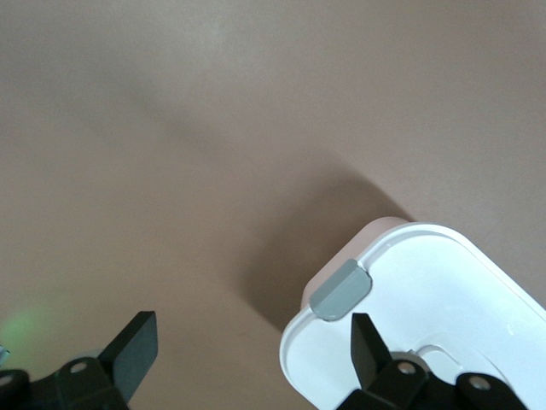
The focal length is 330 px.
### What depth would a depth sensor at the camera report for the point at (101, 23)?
About 41.9 cm

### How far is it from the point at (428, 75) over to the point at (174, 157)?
About 33.7 cm

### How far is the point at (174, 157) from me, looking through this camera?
About 44.6 cm

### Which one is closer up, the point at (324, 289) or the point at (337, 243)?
The point at (324, 289)

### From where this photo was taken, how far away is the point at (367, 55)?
About 39.5 cm

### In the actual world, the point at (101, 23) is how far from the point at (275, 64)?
About 23.1 cm

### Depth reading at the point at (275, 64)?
About 40.7 cm

